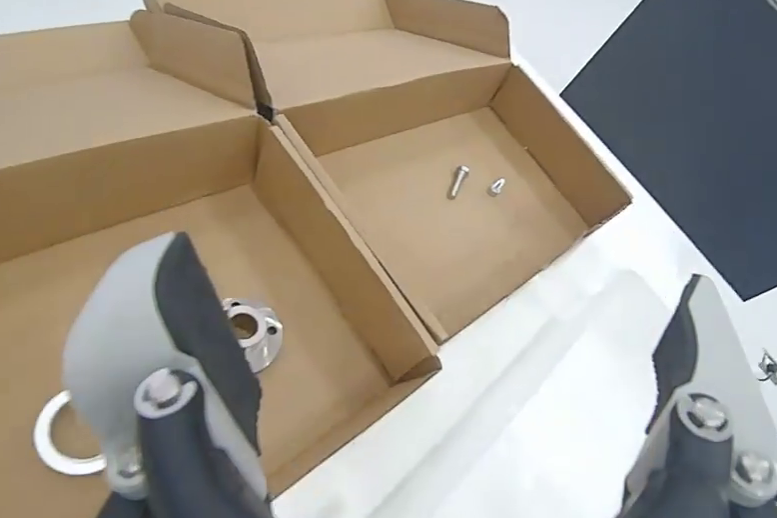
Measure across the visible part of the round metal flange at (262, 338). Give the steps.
True size ≈ 4.6 cm
Opposite edges: (243, 301), (273, 360)
Size in the image = √((273 - 243)² + (360 - 301)²) = 66 px
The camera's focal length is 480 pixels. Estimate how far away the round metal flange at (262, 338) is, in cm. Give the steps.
Distance = focal length · true size / size in the image = 480 · 4.6 / 66 = 33.5 cm
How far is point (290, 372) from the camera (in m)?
0.331
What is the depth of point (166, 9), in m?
0.418
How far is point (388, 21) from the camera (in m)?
0.651
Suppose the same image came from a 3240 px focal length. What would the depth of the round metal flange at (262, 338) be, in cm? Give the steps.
Distance = focal length · true size / size in the image = 3240 · 4.6 / 66 = 225.8 cm
